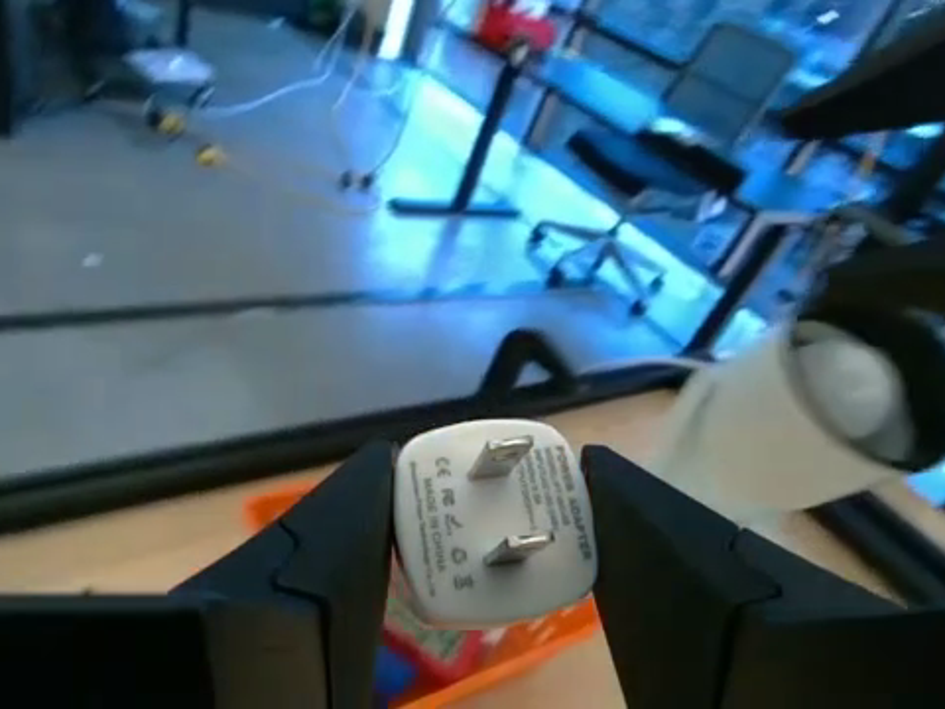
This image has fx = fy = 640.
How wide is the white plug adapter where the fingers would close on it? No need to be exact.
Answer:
~1 inch
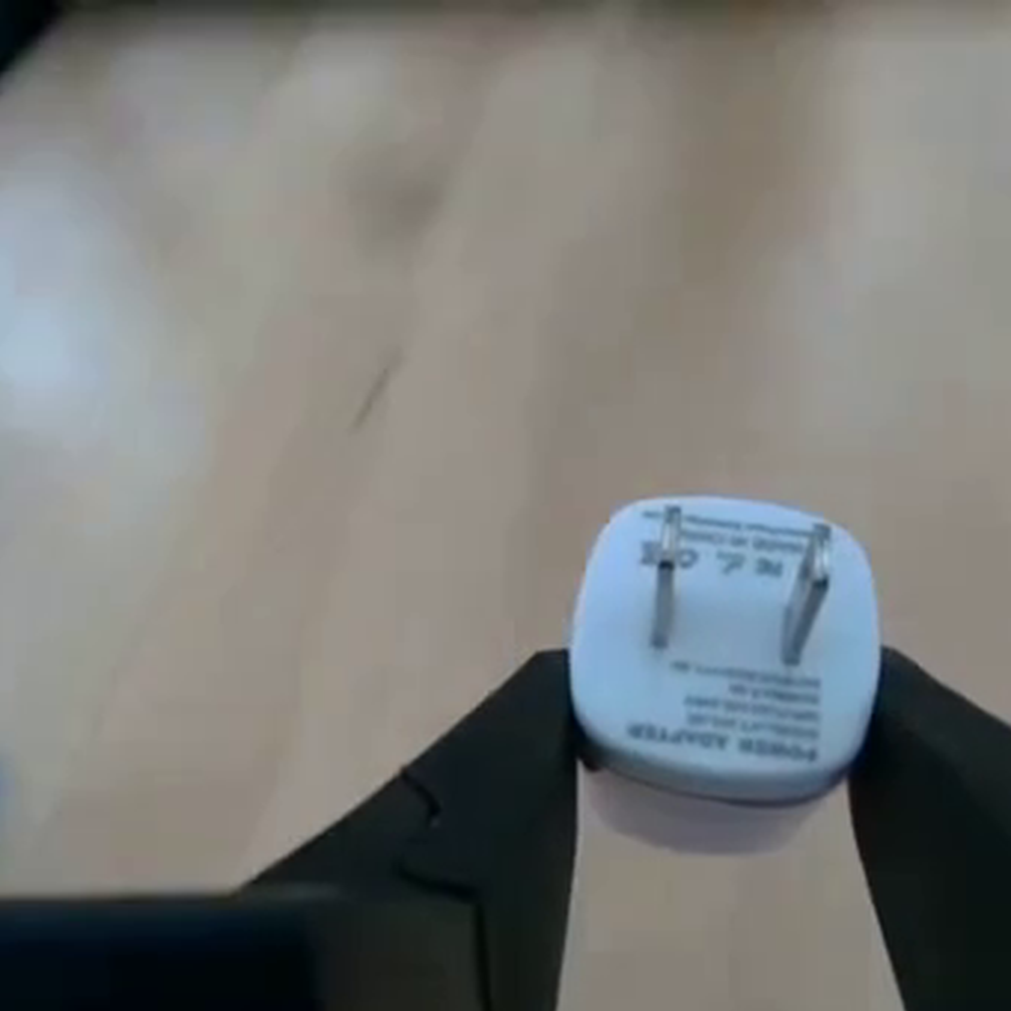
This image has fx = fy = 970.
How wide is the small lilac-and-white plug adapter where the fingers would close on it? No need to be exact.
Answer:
~1 inch
